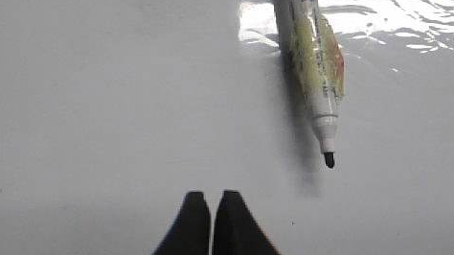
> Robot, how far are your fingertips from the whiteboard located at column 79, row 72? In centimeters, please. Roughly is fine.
18 cm
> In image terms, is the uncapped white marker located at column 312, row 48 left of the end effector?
nope
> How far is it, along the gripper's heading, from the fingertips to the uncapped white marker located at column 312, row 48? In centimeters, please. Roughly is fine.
14 cm
